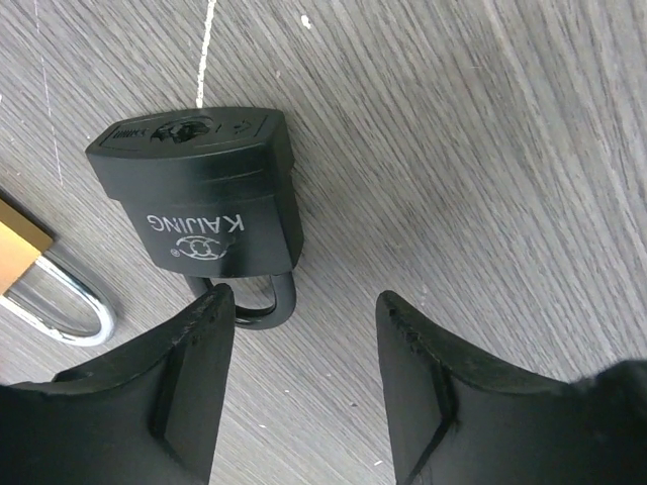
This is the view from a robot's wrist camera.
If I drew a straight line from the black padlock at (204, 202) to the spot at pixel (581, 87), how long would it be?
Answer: roughly 4.0 inches
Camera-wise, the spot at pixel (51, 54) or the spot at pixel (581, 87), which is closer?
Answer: That would be the spot at pixel (581, 87).
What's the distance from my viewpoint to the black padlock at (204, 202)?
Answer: The black padlock at (204, 202) sits about 4.7 inches away.
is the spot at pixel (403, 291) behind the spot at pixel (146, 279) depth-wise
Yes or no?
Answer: no
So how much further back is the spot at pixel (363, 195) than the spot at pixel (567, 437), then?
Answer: 3.8 inches farther.
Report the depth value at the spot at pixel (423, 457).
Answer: 3.4 inches, roughly.
